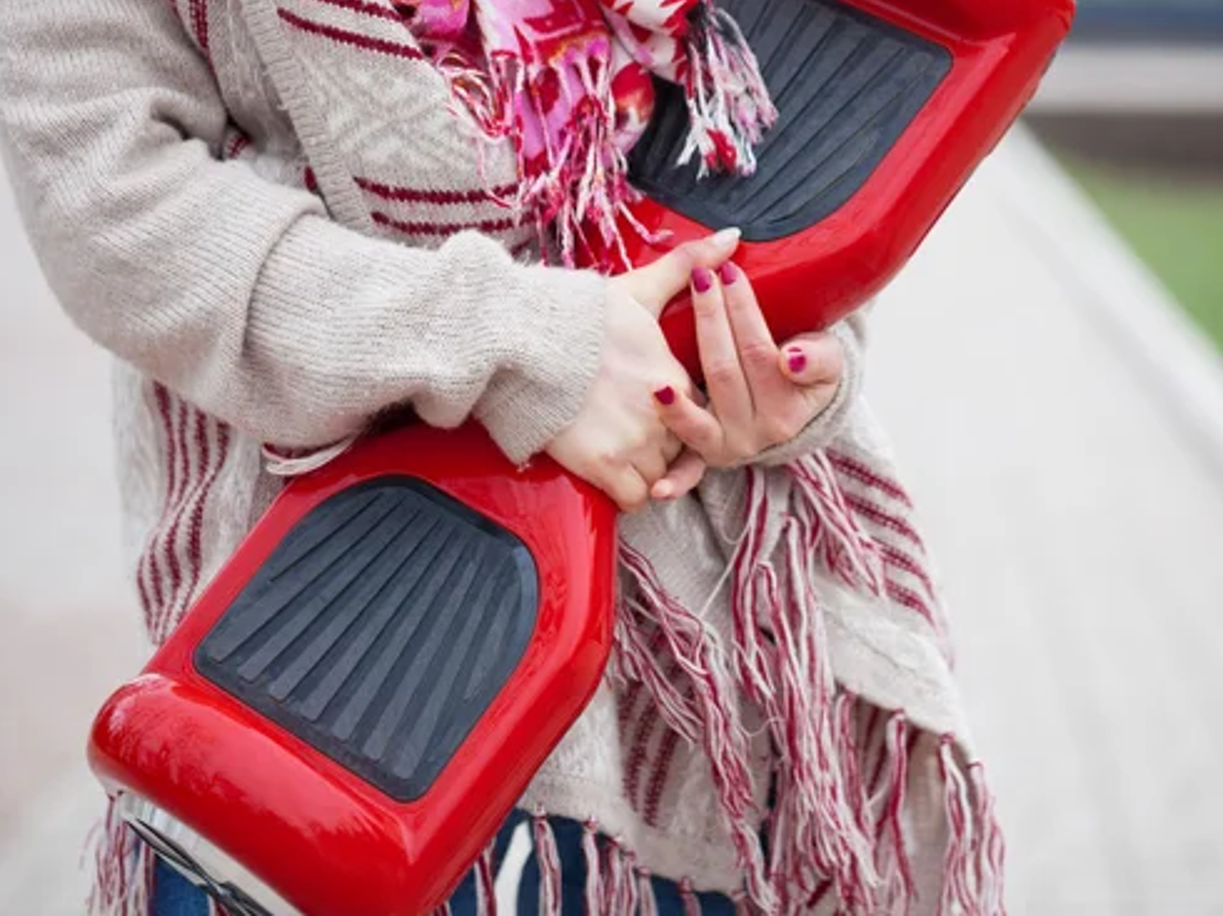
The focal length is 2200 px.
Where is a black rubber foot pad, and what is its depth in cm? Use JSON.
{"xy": [380, 630], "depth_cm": 103.4}
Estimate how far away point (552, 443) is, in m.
1.045
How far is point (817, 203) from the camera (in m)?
1.070
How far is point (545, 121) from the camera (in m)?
1.072
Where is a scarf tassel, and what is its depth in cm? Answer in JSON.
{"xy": [722, 96], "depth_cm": 108.7}
